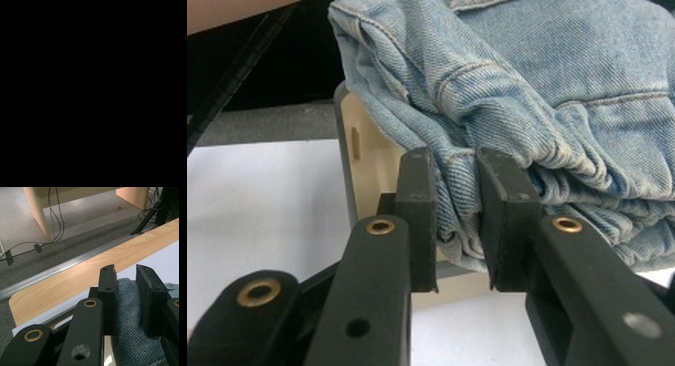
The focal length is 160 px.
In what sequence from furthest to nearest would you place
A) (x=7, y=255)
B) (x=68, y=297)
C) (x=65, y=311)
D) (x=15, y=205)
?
(x=15, y=205) → (x=7, y=255) → (x=68, y=297) → (x=65, y=311)

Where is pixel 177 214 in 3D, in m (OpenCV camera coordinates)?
(0.844, -0.597, 1.451)

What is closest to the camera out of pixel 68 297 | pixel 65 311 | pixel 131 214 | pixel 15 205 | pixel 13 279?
pixel 65 311

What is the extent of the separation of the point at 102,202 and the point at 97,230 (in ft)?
2.029

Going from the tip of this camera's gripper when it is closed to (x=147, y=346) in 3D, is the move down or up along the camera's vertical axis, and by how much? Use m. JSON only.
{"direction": "down", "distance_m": 0.034}

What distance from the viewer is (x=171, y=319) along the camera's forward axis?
6.3 centimetres

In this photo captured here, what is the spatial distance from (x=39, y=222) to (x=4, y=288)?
800 millimetres

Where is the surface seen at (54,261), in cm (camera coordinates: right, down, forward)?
(-30.2, -13.4, 146.0)

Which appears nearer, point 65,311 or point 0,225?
point 65,311

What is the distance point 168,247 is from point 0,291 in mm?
1252

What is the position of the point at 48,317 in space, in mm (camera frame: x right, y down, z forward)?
(-81, 82, 338)

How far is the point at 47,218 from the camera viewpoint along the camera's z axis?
1.656 m

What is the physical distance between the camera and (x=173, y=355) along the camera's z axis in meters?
0.061

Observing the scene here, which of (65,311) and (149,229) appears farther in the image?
(149,229)

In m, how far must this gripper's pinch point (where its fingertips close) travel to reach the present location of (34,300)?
0.319

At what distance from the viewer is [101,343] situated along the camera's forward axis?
0.173ft

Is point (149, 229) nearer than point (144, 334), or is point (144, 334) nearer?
point (144, 334)

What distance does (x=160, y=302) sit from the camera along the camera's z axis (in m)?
0.076

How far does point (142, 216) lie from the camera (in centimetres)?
180.5

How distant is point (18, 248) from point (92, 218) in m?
0.846

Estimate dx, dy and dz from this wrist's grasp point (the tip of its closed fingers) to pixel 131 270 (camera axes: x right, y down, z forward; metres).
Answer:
(0.081, -0.018, 0.282)

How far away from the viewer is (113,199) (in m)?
2.130

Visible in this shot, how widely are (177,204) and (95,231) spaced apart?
828mm

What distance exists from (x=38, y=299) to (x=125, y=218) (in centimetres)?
167.0

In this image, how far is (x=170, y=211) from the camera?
58.84 inches

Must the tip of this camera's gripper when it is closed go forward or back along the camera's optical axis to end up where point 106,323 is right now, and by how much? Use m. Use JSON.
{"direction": "back", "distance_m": 0.028}

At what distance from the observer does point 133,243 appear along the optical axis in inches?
19.22
